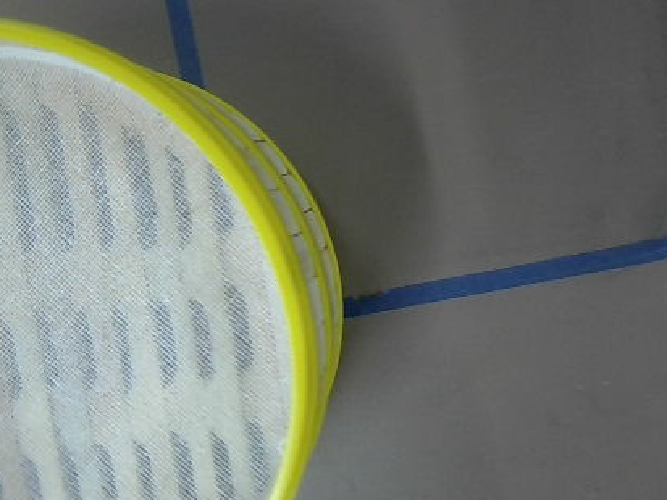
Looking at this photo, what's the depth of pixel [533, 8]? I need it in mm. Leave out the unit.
335
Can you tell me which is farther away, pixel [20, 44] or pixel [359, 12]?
pixel [359, 12]
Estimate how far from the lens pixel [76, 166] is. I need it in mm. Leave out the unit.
262
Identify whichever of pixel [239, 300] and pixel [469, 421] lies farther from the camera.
pixel [469, 421]
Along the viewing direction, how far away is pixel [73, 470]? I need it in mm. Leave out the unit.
277
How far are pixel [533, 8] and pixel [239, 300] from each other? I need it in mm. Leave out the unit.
193
